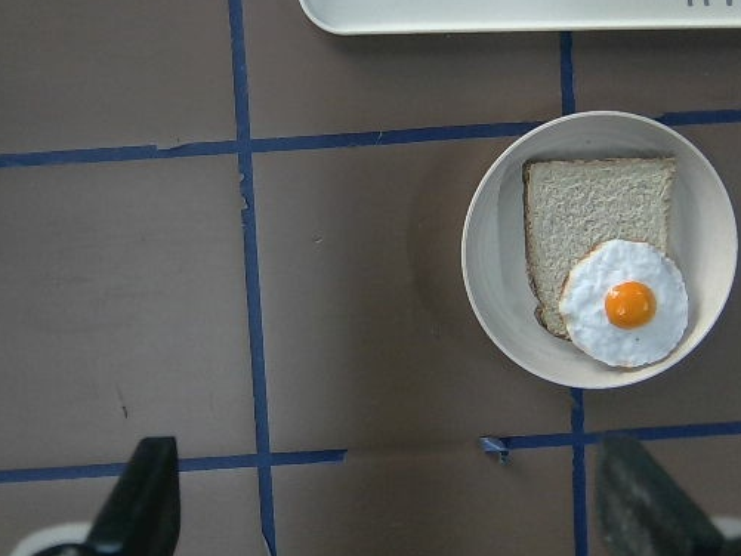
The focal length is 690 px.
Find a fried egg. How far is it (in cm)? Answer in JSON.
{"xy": [624, 300], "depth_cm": 48.4}
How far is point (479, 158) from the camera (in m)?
0.51
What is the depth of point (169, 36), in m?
0.50
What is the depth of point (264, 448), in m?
0.53
